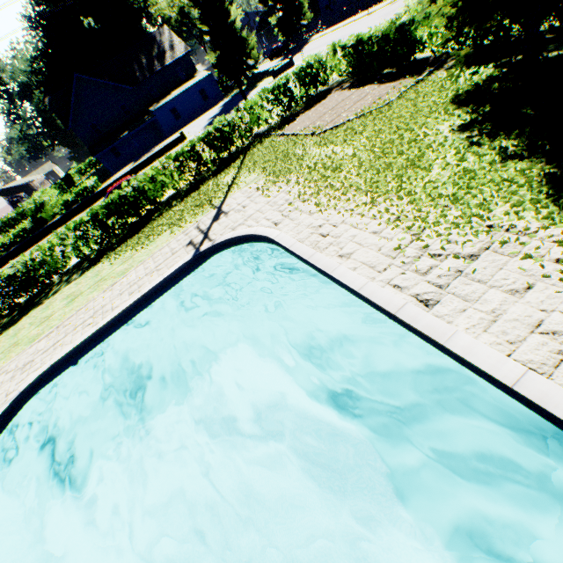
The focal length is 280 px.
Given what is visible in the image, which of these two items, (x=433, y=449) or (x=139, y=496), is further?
(x=139, y=496)

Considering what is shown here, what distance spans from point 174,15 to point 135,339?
55.9 meters

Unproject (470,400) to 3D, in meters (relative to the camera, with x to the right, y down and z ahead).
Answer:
(2.98, 1.89, 4.45)

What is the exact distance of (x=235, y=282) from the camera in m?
10.3

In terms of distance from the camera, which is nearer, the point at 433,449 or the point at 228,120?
the point at 433,449

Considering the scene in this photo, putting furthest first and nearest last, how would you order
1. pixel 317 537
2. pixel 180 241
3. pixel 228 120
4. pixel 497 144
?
pixel 228 120
pixel 180 241
pixel 497 144
pixel 317 537

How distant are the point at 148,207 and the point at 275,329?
11896 mm

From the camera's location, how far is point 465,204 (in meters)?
5.44

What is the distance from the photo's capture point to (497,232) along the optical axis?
15.3 ft

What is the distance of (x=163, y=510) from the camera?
688 centimetres

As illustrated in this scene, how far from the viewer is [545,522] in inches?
159

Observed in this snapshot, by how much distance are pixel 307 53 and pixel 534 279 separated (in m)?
41.2

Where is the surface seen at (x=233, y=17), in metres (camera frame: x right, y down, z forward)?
(-5.91, -32.60, 34.72)

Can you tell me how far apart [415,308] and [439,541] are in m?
3.66

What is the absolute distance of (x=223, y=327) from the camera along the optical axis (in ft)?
36.1

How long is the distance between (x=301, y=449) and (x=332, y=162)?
27.5 feet

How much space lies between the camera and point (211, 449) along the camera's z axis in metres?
7.43

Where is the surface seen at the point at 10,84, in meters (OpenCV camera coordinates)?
(-61.28, -44.39, 63.56)

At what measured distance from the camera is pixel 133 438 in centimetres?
908

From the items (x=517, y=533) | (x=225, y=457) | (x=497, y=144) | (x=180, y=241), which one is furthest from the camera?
(x=180, y=241)

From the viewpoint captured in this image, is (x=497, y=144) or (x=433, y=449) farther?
(x=497, y=144)

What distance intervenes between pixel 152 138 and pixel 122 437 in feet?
153

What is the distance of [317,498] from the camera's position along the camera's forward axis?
5.55m
